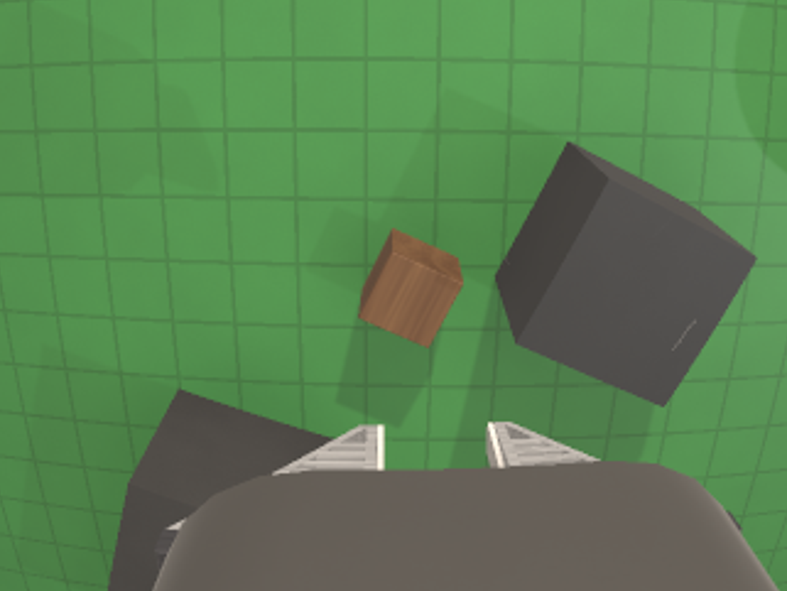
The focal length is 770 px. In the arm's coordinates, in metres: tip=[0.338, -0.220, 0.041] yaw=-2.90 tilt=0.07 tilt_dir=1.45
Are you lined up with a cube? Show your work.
Cube: pixel (410, 288)
Spot straight below the gripper: (425, 298)
Error right in the image ≈ -0.003 m
Error up in the image ≈ 0.003 m
Image right, in the arm's axes = (cos(yaw), sin(yaw)) = (cos(-2.90), sin(-2.90)) = (-0.971, -0.239)
Image up, in the arm's axes = (-sin(yaw), cos(yaw)) = (0.239, -0.971)
Move = error right × image right + error up × image up = -0.003 × (-0.971, -0.239) + 0.003 × (0.239, -0.971) = (0.004, -0.002) m
New position = tip + move = (0.338, -0.220) + (0.004, -0.002) = (0.342, -0.222) m
Length of the move = √(0.004² + (-0.002)²) = 0.004 m
Lined up (within 0.02 m)? 0.004 < 0.02, so yes
